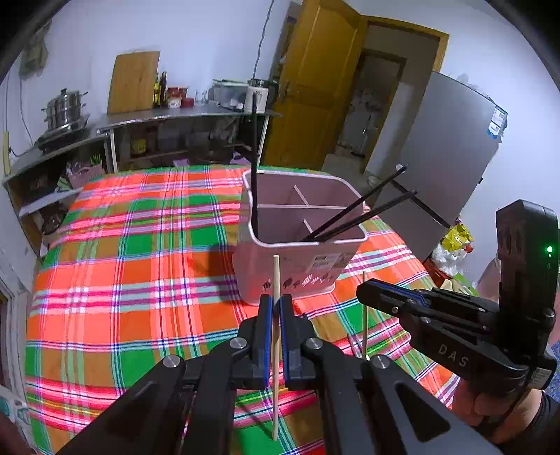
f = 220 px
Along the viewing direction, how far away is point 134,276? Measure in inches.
Roughly 9.8 in from the viewpoint.

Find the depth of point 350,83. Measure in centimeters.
About 156.9 cm from the camera.

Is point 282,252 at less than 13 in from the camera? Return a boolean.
true

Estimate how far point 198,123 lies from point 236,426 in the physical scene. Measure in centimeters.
Approximately 168.5 cm.

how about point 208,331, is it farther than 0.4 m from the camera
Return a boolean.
false

